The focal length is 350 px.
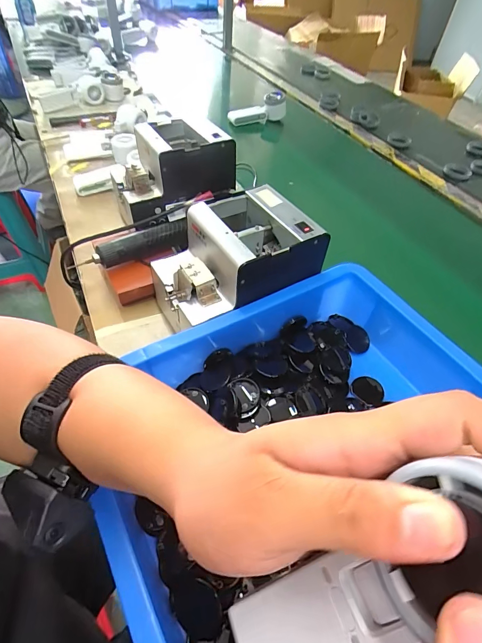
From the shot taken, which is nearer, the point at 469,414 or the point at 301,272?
the point at 469,414

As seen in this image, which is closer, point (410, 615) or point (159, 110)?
point (410, 615)

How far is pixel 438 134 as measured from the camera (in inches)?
43.63

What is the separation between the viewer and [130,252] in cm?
49.4

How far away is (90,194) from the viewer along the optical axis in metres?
0.69

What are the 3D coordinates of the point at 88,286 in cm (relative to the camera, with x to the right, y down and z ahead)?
(-23.2, -5.4, 53.6)

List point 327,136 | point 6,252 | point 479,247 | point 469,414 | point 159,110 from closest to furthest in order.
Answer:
point 469,414
point 479,247
point 159,110
point 327,136
point 6,252

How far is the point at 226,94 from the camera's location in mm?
1559

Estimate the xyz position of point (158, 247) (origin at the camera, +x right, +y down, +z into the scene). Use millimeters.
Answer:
(-121, -108, 514)

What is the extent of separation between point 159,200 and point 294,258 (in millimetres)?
270

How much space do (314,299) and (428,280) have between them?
498 millimetres

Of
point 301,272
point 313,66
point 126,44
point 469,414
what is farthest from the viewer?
point 126,44

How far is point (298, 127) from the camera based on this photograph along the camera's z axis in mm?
1028

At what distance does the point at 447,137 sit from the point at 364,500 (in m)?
1.34

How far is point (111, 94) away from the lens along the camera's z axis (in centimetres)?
99.9

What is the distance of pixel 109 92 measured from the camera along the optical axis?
39.37 inches

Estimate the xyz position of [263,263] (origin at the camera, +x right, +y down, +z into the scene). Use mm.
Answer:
(24, -62, 376)

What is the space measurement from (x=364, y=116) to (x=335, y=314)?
0.76m

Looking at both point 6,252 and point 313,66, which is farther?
point 6,252

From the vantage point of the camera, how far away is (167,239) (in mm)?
520

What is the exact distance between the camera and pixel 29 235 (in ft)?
4.43

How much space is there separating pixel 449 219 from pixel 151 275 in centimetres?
63.7

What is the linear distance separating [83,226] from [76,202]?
0.08 meters
